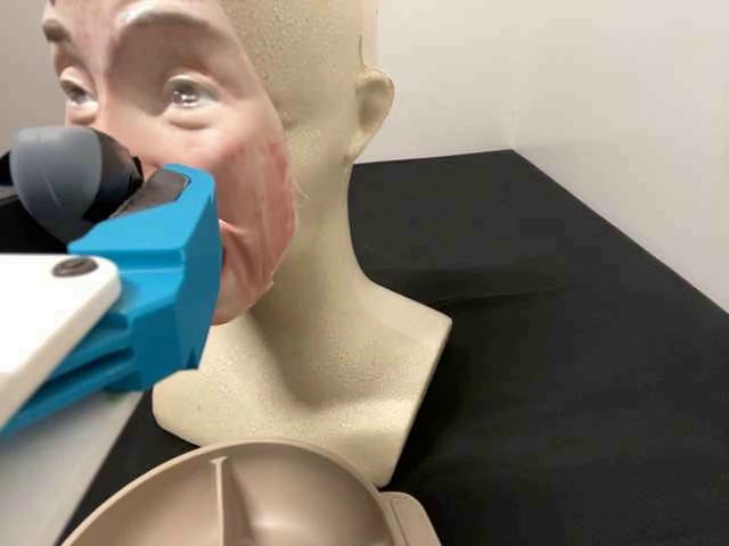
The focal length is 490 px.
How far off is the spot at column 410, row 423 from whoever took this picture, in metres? About 0.318 metres
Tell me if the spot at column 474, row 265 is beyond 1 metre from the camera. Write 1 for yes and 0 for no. 0
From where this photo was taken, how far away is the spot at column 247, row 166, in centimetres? About 21.8 centimetres
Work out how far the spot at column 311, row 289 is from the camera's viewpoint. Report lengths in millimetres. About 316 millimetres
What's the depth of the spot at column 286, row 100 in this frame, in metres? About 0.237 metres
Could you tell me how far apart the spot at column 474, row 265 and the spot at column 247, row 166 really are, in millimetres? About 383 millimetres
